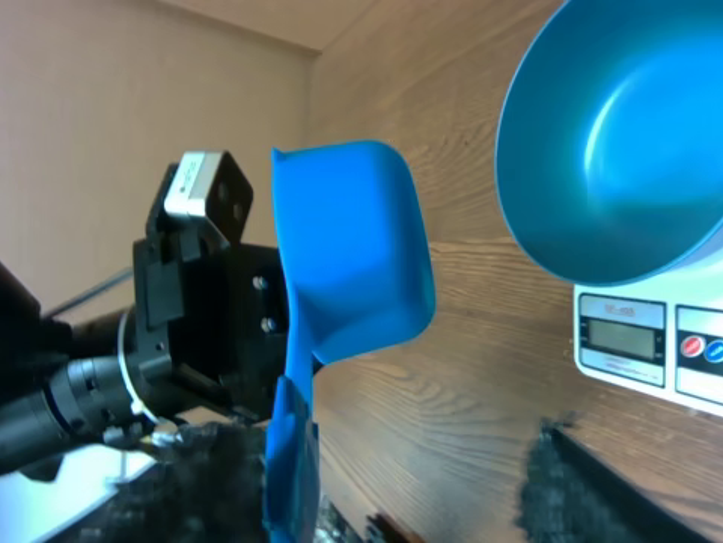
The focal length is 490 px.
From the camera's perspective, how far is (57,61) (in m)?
0.783

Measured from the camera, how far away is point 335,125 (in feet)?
2.794

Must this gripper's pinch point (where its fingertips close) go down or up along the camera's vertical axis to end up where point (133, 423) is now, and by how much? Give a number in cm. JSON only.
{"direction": "down", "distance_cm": 3.1}

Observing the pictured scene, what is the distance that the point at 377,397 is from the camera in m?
0.669

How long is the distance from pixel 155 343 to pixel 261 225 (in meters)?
0.790

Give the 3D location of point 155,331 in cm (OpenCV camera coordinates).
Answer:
(-7.6, 2.2, 18.6)

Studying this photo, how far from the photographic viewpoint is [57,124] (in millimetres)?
792

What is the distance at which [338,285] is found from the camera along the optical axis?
0.148 meters

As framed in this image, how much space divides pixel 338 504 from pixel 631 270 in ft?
2.161

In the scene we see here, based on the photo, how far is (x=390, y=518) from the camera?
0.622 m

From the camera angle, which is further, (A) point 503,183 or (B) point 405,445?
(B) point 405,445

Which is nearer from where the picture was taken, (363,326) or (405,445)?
(363,326)

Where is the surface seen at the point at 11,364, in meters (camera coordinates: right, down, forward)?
(-0.142, 0.038, 0.207)

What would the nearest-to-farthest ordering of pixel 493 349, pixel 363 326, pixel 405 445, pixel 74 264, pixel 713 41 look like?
pixel 363 326, pixel 713 41, pixel 493 349, pixel 405 445, pixel 74 264

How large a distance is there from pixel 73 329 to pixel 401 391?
1.448 ft

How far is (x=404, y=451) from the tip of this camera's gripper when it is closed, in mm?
543

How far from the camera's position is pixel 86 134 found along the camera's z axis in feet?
2.661

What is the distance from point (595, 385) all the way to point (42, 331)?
1.152 feet

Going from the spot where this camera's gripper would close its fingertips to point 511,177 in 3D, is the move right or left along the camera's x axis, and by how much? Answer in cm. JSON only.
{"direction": "right", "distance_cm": 9.5}

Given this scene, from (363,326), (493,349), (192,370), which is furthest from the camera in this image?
(493,349)

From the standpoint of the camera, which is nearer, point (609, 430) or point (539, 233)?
point (539, 233)

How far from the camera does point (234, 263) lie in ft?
0.729

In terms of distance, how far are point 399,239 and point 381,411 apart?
21.44 inches

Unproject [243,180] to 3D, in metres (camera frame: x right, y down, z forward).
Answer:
(-0.066, -0.052, 0.281)

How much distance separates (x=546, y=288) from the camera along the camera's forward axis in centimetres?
40.9

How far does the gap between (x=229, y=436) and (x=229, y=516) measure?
1.4 cm

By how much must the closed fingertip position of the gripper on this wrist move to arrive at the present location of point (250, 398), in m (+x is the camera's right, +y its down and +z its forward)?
(-0.054, 0.021, 0.123)
